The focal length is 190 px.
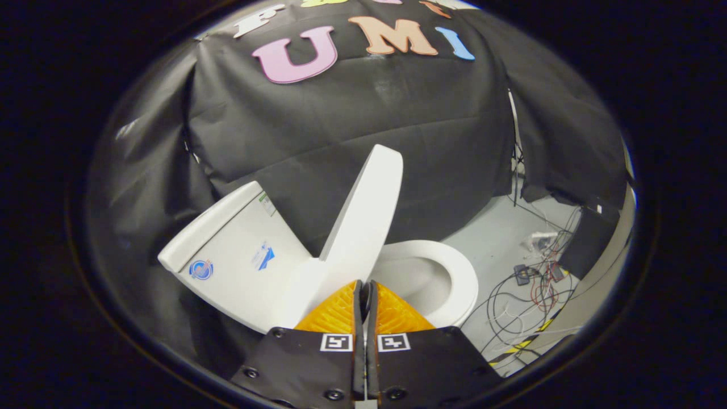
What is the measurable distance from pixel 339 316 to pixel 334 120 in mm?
615

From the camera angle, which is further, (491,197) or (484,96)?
(491,197)

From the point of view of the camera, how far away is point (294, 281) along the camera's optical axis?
418 millimetres

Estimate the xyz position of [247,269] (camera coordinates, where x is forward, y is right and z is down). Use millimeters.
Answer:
(299, -243, 132)

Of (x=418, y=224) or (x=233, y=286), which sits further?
(x=418, y=224)

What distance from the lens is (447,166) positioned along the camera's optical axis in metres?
0.701

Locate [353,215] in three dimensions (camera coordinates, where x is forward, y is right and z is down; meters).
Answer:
(0.136, -0.011, 0.003)

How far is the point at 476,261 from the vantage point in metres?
0.705

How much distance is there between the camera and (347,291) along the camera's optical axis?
0.383 ft

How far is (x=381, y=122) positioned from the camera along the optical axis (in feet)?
1.855

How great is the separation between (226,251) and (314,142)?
0.467 metres

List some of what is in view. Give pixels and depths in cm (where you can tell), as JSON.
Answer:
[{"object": "tank", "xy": [238, 255], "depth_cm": 29.2}, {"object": "grey floor", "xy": [500, 221], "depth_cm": 84.0}, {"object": "open seat ring", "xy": [463, 278]}, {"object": "white toilet lid", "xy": [366, 216], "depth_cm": 13.8}, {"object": "black box", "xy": [590, 241]}]

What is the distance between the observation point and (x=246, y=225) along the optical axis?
340 millimetres

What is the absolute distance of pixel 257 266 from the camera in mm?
330

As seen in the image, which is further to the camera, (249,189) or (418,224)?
(418,224)

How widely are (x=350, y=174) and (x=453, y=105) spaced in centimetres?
52.2

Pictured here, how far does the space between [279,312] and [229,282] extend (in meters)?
0.145

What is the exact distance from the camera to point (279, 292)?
13.93 inches
